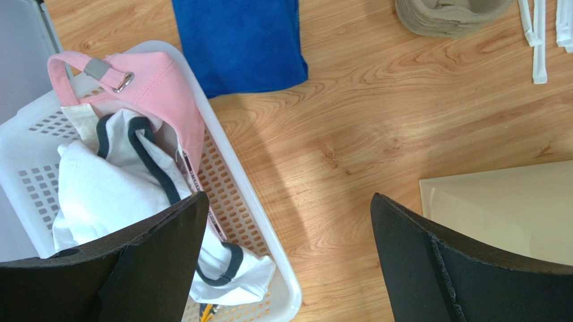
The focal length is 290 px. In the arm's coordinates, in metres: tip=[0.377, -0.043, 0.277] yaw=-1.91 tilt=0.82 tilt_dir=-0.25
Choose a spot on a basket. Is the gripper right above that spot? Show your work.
Basket: at (267, 241)
Spot straight below the gripper: (308, 166)
Error right in the picture ≈ -0.040 m
Error up in the picture ≈ -0.077 m
Picture right, in the arm's axes = (cos(yaw), sin(yaw)) = (cos(-1.91), sin(-1.91)) = (-0.333, -0.943)
Picture up, in the arm's axes = (-sin(yaw), cos(yaw)) = (0.943, -0.333)
Move = error right × picture right + error up × picture up = -0.040 × (-0.333, -0.943) + (-0.077) × (0.943, -0.333) = (-0.059, 0.063) m
Target = tip + move = (0.377, -0.043) + (-0.059, 0.063) = (0.318, 0.020) m
Length of the move = √((-0.059)² + 0.063²) = 0.086 m
Lined up (within 0.02 m)? 0.086 ≥ 0.02, so no
